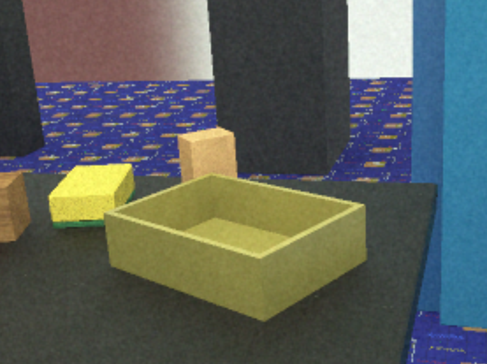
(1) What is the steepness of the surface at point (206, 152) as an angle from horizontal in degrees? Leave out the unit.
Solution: 90
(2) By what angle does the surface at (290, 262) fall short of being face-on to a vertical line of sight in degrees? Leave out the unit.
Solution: 90
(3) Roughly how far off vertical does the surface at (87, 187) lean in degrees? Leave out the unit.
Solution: 88
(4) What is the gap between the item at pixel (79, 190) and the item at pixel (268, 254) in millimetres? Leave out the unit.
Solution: 77
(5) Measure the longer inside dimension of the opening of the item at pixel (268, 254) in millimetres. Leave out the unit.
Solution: 170
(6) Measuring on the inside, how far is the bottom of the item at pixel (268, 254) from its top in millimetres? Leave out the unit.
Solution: 44
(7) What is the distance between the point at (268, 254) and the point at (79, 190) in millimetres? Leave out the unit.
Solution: 296
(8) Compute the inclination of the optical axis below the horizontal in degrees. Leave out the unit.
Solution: 18
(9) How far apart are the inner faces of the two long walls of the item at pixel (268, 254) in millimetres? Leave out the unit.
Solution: 122
